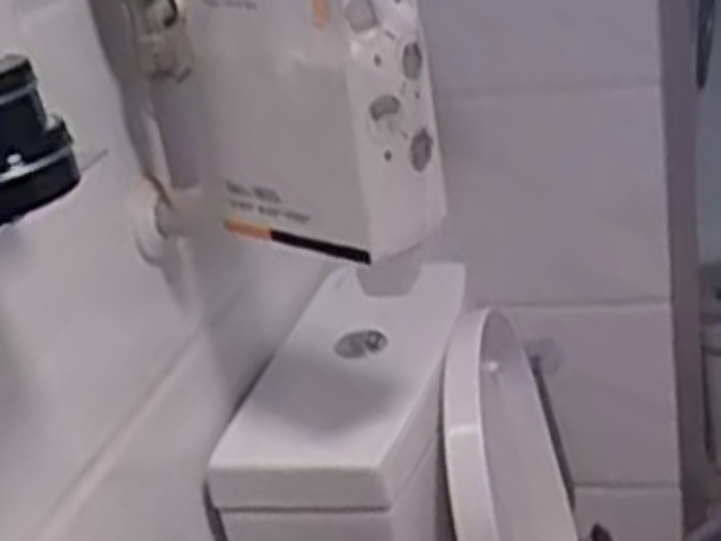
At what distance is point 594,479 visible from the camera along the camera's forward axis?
1.780 metres

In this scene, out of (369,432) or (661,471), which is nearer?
(369,432)

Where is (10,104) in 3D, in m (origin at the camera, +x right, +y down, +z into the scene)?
(-0.162, -0.077, 0.580)

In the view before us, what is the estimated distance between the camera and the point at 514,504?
4.503 ft

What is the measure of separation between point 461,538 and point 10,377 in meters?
0.415

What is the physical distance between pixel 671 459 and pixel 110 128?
1.092 metres

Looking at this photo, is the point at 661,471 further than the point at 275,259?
Yes

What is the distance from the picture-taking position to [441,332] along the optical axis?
3.450ft

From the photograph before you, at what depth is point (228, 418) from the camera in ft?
3.539

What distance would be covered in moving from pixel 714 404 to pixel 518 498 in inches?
34.81

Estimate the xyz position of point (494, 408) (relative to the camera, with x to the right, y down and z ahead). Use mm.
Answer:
(146, 151, 1314)

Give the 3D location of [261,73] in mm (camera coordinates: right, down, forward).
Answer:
(-69, -138, 862)

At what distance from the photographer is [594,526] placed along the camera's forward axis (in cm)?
181.1

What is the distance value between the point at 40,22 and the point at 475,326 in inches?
18.52

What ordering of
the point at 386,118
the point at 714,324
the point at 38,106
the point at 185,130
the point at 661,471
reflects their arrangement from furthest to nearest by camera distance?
1. the point at 714,324
2. the point at 661,471
3. the point at 185,130
4. the point at 386,118
5. the point at 38,106

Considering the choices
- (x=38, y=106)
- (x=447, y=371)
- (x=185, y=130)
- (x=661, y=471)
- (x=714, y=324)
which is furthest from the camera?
(x=714, y=324)

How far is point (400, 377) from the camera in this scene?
3.364 ft

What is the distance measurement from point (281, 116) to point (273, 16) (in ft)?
0.229

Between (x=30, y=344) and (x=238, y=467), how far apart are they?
26.3 cm

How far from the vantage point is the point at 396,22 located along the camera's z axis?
83.4 cm

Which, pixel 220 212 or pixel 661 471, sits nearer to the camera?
pixel 220 212

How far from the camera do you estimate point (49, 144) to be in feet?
1.972

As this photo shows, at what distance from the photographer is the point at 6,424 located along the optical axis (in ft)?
2.583
